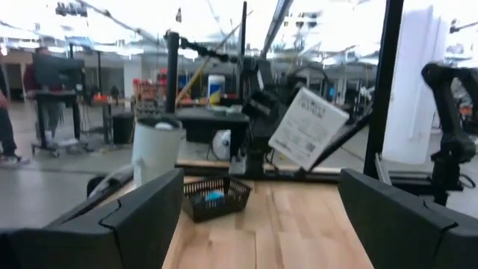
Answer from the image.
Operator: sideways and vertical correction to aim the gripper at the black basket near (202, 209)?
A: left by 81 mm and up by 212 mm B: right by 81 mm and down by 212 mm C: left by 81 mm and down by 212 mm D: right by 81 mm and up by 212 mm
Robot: C
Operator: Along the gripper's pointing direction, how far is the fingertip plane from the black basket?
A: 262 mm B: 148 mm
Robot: A
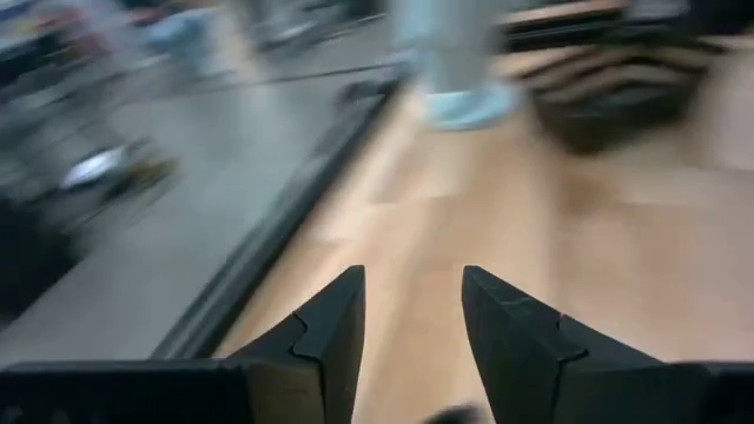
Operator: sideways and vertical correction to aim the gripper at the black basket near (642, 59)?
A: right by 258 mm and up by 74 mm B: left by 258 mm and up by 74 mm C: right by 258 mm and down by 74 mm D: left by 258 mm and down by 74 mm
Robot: A
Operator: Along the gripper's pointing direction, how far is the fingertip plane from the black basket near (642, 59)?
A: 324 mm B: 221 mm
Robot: A
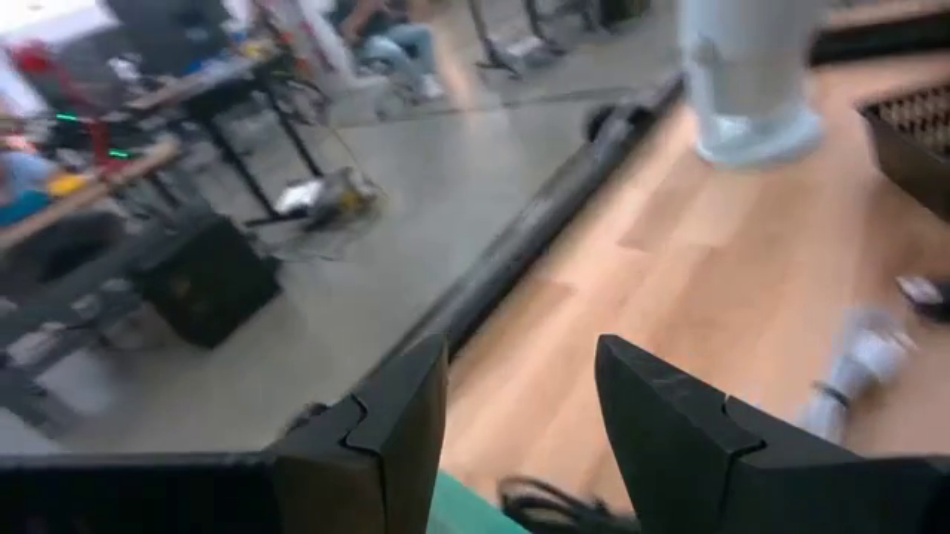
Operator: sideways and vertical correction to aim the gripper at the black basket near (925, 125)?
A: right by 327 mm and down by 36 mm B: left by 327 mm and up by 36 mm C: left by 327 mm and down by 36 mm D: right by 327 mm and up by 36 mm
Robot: D
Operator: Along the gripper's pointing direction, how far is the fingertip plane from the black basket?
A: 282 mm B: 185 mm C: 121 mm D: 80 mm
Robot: A
